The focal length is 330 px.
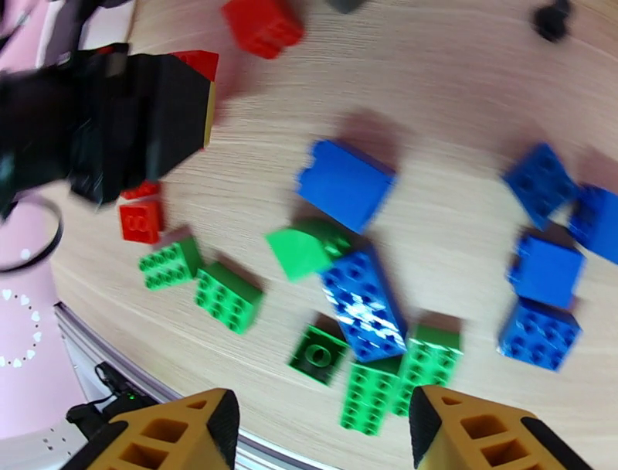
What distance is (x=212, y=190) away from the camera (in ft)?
0.738

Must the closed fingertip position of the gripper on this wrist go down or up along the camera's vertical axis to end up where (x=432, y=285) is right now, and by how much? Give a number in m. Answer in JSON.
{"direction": "up", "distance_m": 0.024}

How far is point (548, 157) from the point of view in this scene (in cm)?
12.1

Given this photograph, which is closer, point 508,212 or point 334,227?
point 508,212

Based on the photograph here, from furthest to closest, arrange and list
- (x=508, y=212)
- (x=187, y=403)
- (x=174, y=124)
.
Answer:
(x=508, y=212) → (x=174, y=124) → (x=187, y=403)

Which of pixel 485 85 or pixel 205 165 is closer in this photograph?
pixel 485 85

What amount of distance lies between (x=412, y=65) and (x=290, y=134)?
8.5 cm

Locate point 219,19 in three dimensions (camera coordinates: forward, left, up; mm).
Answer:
(187, 74, 165)

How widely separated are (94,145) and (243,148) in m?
0.122

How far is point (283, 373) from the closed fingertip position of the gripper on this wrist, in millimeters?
168

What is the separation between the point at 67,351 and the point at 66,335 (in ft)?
0.241

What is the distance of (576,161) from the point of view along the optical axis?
5.06 inches

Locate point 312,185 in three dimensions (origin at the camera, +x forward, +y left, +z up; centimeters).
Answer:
(16.0, 0.3, 2.9)

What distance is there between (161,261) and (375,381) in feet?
0.604

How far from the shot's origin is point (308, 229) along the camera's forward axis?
0.174 meters

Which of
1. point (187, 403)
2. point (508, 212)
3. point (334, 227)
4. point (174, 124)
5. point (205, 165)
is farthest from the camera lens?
point (205, 165)

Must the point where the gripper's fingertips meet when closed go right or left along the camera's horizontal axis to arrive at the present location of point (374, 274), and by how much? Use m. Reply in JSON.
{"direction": "right", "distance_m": 0.027}

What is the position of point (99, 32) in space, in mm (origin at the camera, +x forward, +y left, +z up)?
(184, 197, 189)

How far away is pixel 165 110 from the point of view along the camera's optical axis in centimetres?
12.4

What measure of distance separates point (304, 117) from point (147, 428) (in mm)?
176

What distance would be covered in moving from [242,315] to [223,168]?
10.2cm

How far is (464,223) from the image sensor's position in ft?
0.543

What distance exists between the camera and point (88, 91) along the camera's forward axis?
3.38 inches

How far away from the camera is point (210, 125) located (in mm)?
159

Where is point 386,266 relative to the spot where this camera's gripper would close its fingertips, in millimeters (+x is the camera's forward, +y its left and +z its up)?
(100, -38, 36)

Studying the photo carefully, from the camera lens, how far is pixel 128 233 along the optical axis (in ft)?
0.816

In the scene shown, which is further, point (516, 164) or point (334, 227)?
point (334, 227)
